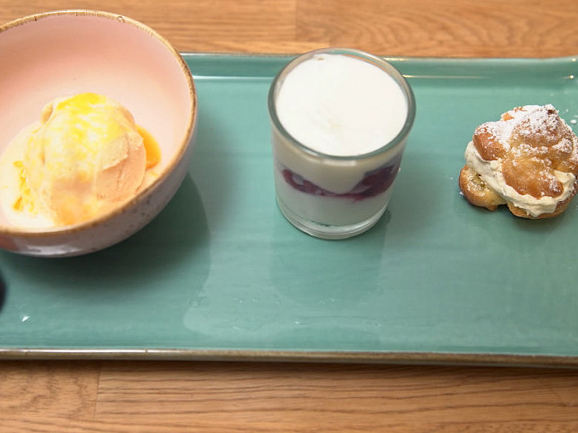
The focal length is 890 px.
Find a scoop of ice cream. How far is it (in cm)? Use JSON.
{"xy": [84, 157], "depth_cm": 36.8}
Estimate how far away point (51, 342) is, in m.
0.363
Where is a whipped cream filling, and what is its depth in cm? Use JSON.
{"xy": [512, 194], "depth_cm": 38.8}
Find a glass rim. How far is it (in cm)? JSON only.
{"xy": [363, 57], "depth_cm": 37.1}
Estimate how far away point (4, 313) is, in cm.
37.1
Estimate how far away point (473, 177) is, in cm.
40.1
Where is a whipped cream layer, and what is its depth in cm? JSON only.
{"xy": [341, 105], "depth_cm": 35.4}
